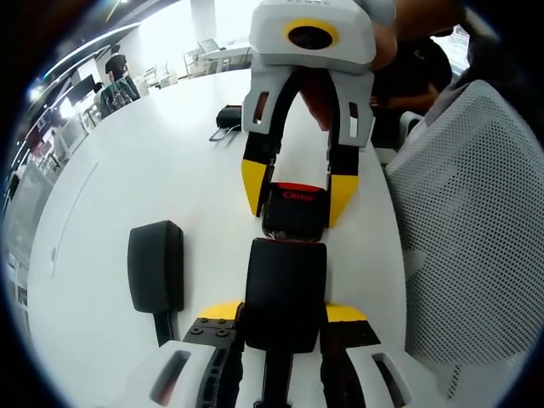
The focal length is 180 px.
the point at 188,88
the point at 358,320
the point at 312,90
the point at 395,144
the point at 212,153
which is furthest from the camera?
the point at 395,144

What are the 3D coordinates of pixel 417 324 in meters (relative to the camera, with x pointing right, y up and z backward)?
(0.132, -0.103, -0.111)

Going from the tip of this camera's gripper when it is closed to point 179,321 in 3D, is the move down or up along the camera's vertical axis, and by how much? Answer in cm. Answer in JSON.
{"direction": "down", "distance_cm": 2.7}

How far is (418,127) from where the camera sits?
0.155 meters

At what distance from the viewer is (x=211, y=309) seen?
87mm

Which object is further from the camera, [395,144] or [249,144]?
[395,144]

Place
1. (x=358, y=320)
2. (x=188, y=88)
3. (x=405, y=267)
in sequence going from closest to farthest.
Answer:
(x=358, y=320)
(x=405, y=267)
(x=188, y=88)

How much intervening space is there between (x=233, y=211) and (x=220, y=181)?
42 mm

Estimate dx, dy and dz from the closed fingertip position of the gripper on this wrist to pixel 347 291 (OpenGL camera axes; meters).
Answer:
(0.049, 0.000, -0.010)

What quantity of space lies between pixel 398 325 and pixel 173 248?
0.199 meters

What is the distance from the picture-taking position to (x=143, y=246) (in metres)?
0.114

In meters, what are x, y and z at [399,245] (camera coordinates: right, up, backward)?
(0.112, -0.027, -0.142)

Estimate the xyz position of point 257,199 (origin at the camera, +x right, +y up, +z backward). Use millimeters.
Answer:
(-18, 15, -147)

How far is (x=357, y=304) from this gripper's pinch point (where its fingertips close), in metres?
0.058

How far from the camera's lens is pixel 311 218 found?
13.4cm

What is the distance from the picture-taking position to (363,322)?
0.070 metres

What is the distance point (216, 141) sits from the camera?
21.2 centimetres

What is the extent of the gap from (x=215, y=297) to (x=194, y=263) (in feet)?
0.117

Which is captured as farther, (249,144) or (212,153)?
(212,153)

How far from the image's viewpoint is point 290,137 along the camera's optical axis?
215mm

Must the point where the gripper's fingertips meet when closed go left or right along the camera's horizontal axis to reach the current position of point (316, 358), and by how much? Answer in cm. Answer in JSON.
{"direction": "right", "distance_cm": 2.3}

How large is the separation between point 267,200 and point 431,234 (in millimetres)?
161

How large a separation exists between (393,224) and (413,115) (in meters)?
0.662

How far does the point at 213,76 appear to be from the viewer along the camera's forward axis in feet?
1.361

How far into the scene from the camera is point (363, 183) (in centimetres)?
17.7

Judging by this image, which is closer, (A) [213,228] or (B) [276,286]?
(B) [276,286]

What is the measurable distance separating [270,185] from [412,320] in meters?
0.189
